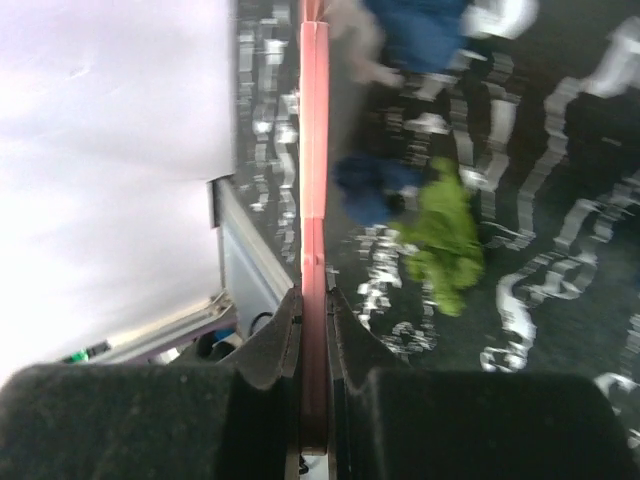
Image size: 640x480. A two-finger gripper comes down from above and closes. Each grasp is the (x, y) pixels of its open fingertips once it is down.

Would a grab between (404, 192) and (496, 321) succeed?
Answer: Yes

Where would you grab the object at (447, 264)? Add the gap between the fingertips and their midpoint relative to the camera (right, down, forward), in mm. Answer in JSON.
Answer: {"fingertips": [[409, 249], [497, 235]], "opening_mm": 63, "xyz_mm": [67, 0, 206]}

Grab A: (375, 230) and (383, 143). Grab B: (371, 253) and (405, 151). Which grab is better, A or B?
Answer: A

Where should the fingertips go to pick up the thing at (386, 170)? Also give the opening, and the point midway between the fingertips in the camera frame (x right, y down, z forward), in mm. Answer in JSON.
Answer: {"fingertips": [[356, 134], [392, 236]], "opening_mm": 66, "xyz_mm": [33, -35, 240]}

